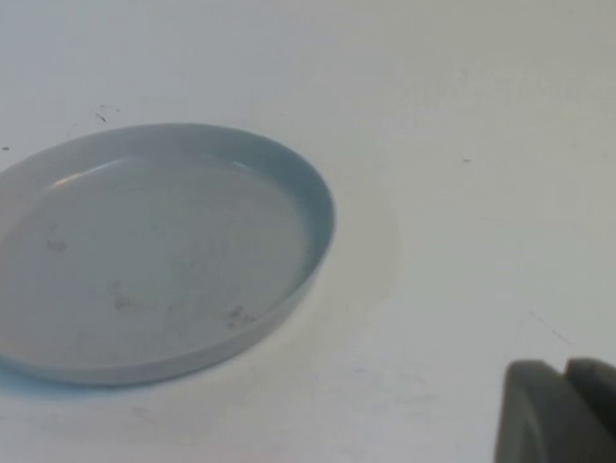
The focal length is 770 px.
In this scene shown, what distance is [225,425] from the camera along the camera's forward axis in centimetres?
30.2

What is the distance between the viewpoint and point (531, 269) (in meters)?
0.365

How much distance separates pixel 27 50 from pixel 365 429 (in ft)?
1.424

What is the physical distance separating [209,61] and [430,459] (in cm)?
35.9

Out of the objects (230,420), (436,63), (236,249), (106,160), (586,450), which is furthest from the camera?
(436,63)

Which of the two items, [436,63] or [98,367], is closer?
[98,367]

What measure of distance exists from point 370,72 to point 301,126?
3.14 inches

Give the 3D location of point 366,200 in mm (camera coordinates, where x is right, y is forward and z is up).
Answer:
(31, 415, 16)

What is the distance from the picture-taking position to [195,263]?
0.378 metres

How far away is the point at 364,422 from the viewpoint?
0.984 feet

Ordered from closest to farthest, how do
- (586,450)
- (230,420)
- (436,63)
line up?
(586,450) → (230,420) → (436,63)

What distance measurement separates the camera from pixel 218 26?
605 millimetres

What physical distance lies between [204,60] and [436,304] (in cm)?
29.1

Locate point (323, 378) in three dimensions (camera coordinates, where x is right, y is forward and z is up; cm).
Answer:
(0.6, 31.8, -6.1)

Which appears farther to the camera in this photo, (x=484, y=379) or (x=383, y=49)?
(x=383, y=49)

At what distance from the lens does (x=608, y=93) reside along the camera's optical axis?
0.487 metres

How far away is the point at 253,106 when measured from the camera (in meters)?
0.502

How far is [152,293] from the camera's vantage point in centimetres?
36.2

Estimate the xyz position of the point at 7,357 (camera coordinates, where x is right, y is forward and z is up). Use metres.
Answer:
(-0.126, 0.318, -0.053)

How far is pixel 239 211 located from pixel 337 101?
0.128 meters

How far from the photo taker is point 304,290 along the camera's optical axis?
0.342m

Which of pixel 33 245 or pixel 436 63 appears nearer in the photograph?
pixel 33 245

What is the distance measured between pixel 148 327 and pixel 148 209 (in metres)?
0.091
